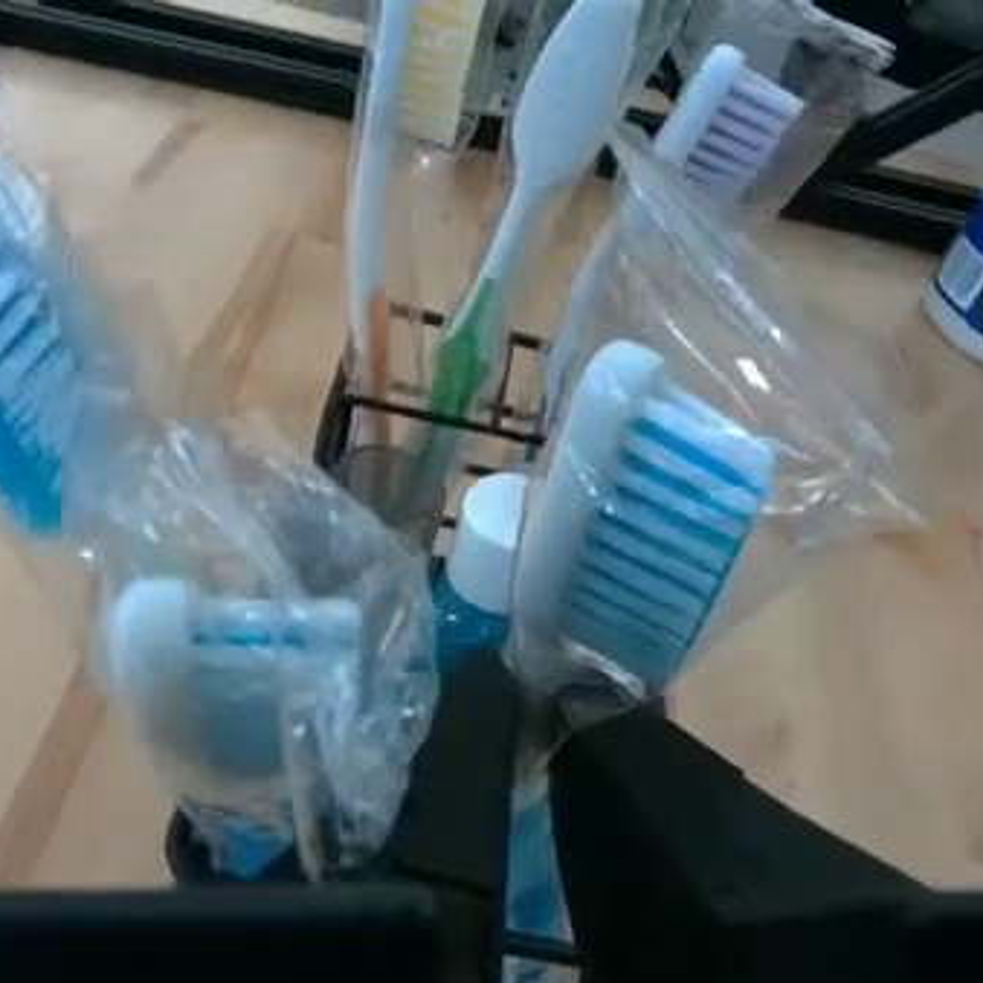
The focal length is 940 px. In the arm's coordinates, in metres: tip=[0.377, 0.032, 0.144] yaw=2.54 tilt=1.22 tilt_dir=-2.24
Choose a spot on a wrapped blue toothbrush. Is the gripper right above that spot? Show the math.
Wrapped blue toothbrush: at (650, 508)
Spot straight below the gripper: (527, 695)
Error right in the picture: about 0.006 m
Error up in the picture: about 0.002 m
Picture right, in the arm's axes = (cos(yaw), sin(yaw)) = (cos(2.54), sin(2.54)) = (-0.824, 0.566)
Picture up, in the arm's axes = (-sin(yaw), cos(yaw)) = (-0.566, -0.824)
Move = error right * picture right + error up * picture up = 0.006 * (-0.824, 0.566) + 0.002 * (-0.566, -0.824) = (-0.006, 0.002) m
Target = tip + move = (0.377, 0.032) + (-0.006, 0.002) = (0.371, 0.034) m
Distance to move = sqrt((-0.006)^2 + 0.002^2) = 0.006 m
Lined up (within 0.02 m)? 0.006 < 0.02, so yes
